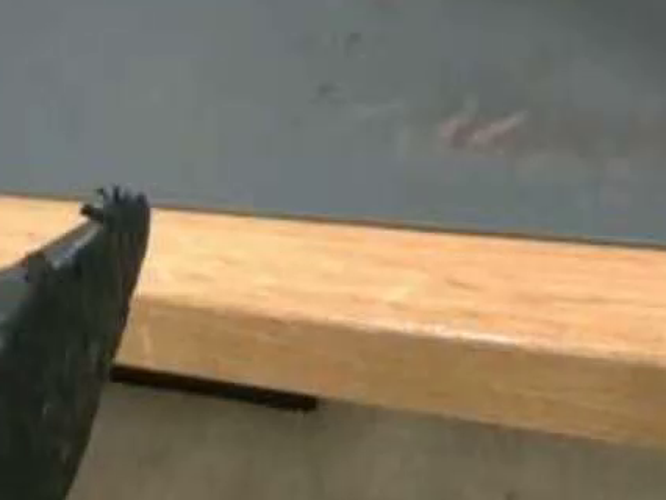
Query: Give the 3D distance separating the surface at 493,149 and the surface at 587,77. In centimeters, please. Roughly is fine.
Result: 5cm
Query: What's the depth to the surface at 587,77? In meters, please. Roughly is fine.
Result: 0.27m
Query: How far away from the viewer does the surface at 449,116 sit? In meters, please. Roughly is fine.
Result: 0.26m
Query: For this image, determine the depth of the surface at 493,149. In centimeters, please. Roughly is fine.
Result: 25cm
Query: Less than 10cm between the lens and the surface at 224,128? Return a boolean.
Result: False
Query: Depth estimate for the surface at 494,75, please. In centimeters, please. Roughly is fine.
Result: 28cm
